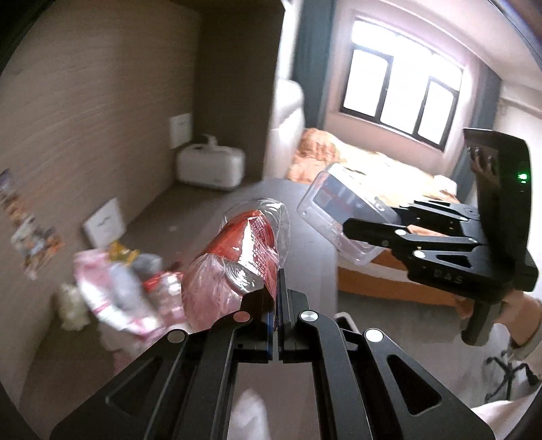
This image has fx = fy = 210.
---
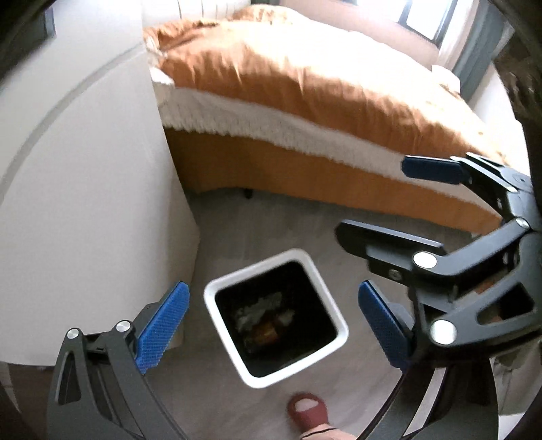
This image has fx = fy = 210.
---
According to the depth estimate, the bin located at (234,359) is twenty-nine centimetres from the camera.
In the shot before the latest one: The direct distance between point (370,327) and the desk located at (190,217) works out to one hundred twenty centimetres.
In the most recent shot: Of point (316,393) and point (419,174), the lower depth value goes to point (419,174).
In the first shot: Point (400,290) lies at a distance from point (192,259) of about one hundred fifteen centimetres.
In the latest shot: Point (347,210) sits eighty-two centimetres from the camera.
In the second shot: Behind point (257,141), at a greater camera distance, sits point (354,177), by eight centimetres.
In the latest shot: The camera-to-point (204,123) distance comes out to thirty-seven centimetres.
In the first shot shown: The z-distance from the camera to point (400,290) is one hundred centimetres.
